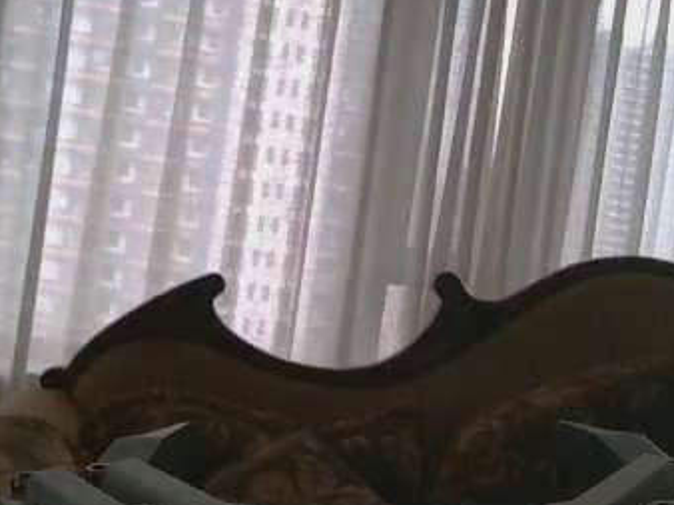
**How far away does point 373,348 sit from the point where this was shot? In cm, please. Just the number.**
237.4

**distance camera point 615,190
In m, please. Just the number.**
2.493

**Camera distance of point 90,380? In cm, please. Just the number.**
167.7

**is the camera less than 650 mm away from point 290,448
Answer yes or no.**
no

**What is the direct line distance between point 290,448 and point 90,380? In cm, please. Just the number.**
48.0

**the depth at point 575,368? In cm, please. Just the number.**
175.4

